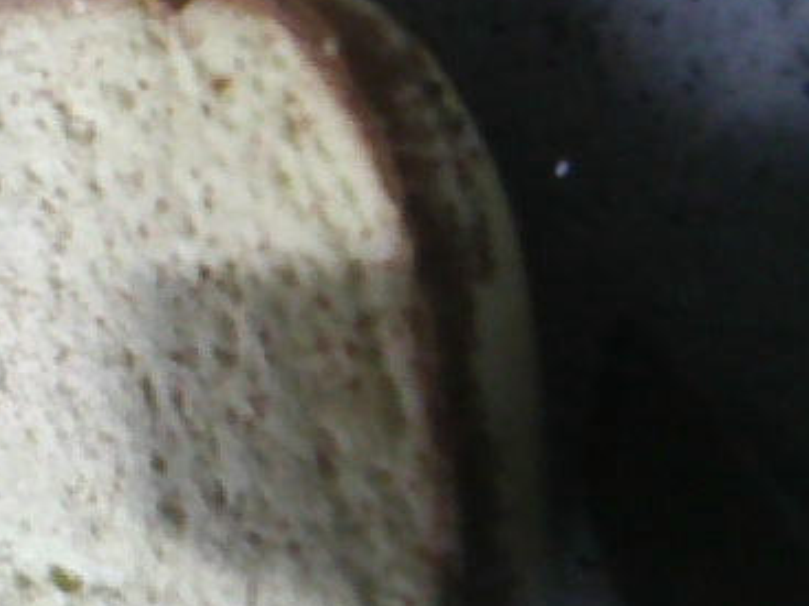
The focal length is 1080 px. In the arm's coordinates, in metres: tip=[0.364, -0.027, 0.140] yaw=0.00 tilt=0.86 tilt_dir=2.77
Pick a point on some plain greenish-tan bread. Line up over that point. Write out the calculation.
Plain greenish-tan bread: at (188, 223)
Where the gripper would land: (305, 443)
Gap right in the image ≈ -0.018 m
Gap up in the image ≈ 0.023 m
Image right, in the arm's axes = (cos(yaw), sin(yaw)) = (cos(0.00), sin(0.00)) = (1.000, 0.000)
Image up, in the arm's axes = (-sin(yaw), cos(yaw)) = (0.000, 1.000)
Move = gap right × image right + gap up × image up = -0.018 × (1.000, 0.000) + 0.023 × (0.000, 1.000) = (-0.018, 0.023) m
Target = tip + move = (0.364, -0.027) + (-0.018, 0.023) = (0.346, -0.004) m
Distance to move = √((-0.018)² + 0.023²) = 0.029 m
Lined up before the move (within 0.02 m)? 0.029 ≥ 0.02, so no
